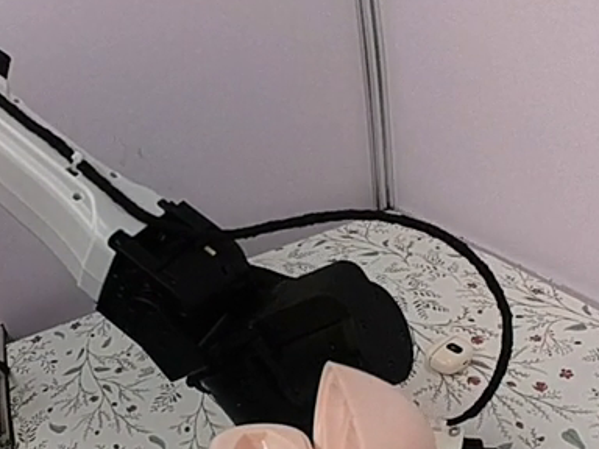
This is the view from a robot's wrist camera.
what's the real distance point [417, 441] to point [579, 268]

Straight line: 70.0 cm.

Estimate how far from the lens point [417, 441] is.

Roughly 7.4 cm from the viewpoint.

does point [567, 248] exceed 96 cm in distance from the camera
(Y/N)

N.

